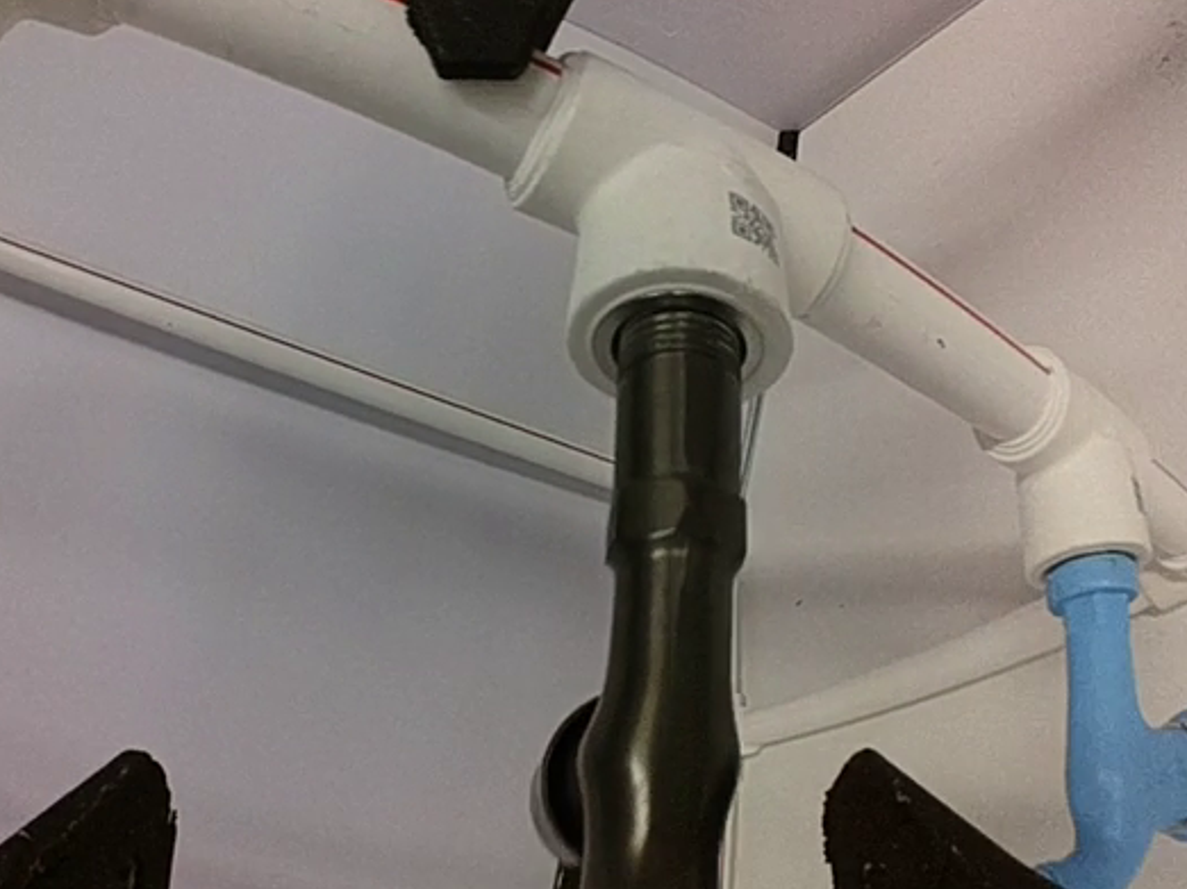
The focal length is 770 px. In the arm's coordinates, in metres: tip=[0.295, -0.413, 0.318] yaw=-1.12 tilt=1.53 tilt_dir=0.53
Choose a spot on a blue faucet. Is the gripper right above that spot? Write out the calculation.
Blue faucet: pixel (1119, 796)
Where the gripper would land: (1078, 859)
Error right in the picture ~ 0.017 m
Error up in the picture ~ 0.006 m
Picture right, in the arm's axes = (cos(yaw), sin(yaw)) = (cos(-1.12), sin(-1.12)) = (0.436, -0.900)
Picture up, in the arm's axes = (-sin(yaw), cos(yaw)) = (0.900, 0.436)
Move = error right * picture right + error up * picture up = 0.017 * (0.436, -0.900) + 0.006 * (0.900, 0.436) = (0.013, -0.013) m
Goal = tip + move = (0.295, -0.413) + (0.013, -0.013) = (0.308, -0.426) m
Length of the move = sqrt(0.013**2 + (-0.013)**2) = 0.018 m
Lined up (within 0.02 m)? 0.018 < 0.02, so yes
